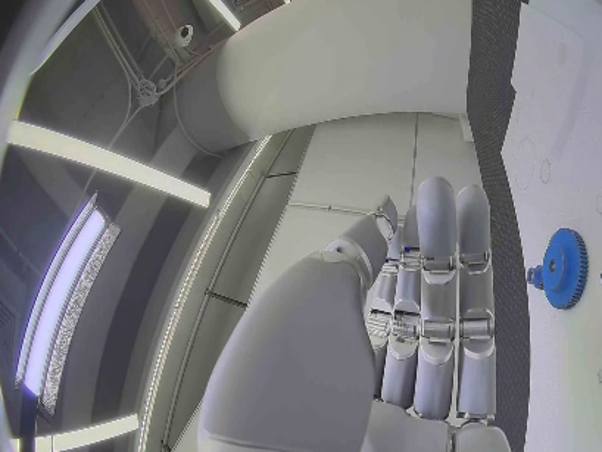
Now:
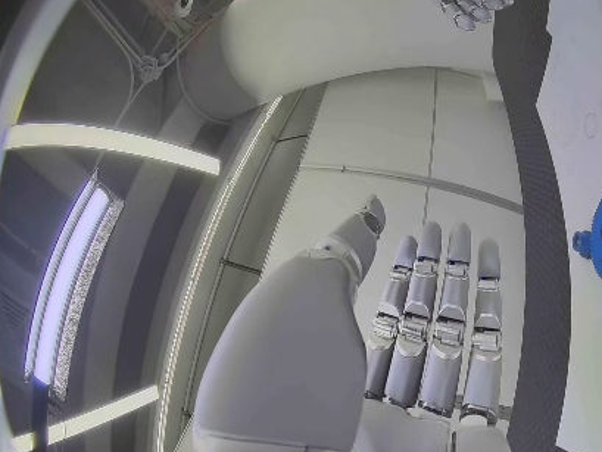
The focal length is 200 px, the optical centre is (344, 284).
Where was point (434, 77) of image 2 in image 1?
[415, 120]
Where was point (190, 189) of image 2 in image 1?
[178, 220]
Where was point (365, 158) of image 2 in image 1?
[350, 197]
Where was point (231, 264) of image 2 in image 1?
[216, 296]
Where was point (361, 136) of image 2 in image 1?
[346, 176]
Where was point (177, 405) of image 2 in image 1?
[156, 436]
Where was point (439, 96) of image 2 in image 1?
[420, 138]
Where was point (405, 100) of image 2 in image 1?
[388, 142]
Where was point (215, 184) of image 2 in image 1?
[204, 216]
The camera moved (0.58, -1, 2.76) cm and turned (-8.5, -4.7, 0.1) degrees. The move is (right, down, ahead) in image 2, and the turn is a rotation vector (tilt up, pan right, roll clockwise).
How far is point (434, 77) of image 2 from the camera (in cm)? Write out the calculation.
In image 1: (415, 120)
Lens distortion: too large to triangulate
Estimated depth ≈ 103.5 cm
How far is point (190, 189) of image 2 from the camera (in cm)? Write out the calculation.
In image 1: (178, 220)
Lens distortion: too large to triangulate
Estimated depth ≈ 132.3 cm
